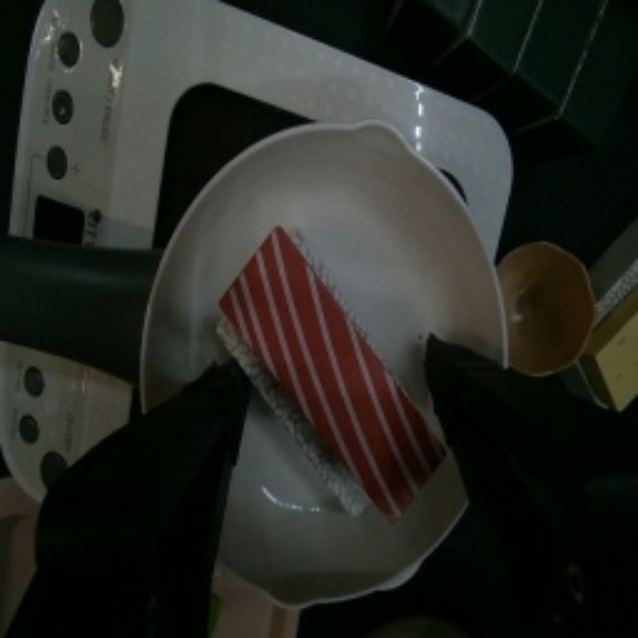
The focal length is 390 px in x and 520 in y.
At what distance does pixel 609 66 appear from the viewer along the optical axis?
0.141 metres

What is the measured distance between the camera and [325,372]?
0.375ft

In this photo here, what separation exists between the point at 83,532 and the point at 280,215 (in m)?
0.081

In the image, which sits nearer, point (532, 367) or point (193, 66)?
point (193, 66)

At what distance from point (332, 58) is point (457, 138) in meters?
0.050

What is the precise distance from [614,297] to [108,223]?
0.201m

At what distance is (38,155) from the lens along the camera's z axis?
12.7 centimetres

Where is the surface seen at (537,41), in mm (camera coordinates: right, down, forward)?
(76, -72, 136)

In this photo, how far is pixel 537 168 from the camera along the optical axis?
17.0 centimetres

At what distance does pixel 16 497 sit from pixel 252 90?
146mm

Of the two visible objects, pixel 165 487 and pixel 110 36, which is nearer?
pixel 165 487

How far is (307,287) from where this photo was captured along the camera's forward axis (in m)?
0.113

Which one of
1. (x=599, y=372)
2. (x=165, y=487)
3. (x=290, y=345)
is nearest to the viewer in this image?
(x=165, y=487)

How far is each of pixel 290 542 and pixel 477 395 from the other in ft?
0.246

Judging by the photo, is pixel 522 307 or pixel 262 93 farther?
pixel 522 307

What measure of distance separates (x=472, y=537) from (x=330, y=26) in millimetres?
187

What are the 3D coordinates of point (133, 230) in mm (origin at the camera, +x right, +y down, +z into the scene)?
(-64, -22, 132)

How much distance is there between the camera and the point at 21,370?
0.135m

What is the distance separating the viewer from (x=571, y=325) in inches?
6.34

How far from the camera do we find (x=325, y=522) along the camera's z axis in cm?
14.3

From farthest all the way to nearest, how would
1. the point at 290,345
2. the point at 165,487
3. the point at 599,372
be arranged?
the point at 599,372 > the point at 290,345 > the point at 165,487

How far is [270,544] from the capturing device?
0.439 feet

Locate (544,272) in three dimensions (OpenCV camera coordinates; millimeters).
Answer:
(94, -14, 163)
